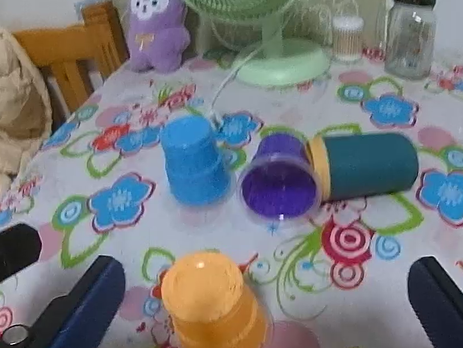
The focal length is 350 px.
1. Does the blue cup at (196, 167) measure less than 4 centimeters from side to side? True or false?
false
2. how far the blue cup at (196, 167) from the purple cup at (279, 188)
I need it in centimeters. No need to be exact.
about 9 centimeters
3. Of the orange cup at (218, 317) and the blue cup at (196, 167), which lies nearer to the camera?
the orange cup
